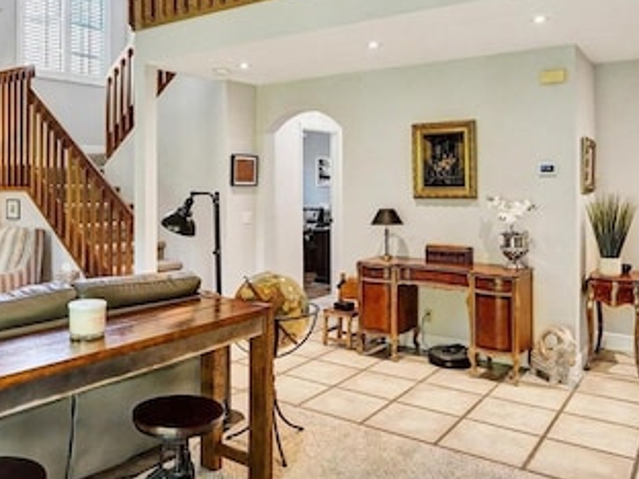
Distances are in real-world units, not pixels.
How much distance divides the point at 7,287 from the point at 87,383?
372 centimetres

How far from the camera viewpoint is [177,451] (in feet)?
7.92

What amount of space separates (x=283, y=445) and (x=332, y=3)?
2.69m

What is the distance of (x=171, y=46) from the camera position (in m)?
4.42

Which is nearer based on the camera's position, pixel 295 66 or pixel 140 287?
pixel 140 287

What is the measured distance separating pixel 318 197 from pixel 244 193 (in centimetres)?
354

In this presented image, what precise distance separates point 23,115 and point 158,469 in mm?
4792

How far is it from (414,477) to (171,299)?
150 cm

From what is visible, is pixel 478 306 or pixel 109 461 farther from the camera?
pixel 478 306

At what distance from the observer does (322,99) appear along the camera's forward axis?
5.73 metres

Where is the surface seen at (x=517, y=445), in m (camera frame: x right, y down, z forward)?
(1.09, 1.15, 3.52)

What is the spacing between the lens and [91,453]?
2.66 meters

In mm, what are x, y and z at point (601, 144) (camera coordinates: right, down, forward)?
(2384, -834, 5353)

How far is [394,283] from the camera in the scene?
5027 mm

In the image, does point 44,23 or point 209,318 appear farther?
point 44,23

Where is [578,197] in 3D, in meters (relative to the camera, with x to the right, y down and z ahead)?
(1.92, -0.33, 4.69)

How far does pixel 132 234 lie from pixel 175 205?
1.07m

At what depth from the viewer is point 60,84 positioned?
7.21 metres

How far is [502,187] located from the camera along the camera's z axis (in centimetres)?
495

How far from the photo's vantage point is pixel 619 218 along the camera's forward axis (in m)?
5.14

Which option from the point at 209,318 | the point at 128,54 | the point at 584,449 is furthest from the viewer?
the point at 128,54

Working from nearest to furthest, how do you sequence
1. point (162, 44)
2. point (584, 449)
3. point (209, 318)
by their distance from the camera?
point (209, 318) < point (584, 449) < point (162, 44)

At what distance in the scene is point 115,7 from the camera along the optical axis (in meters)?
7.80
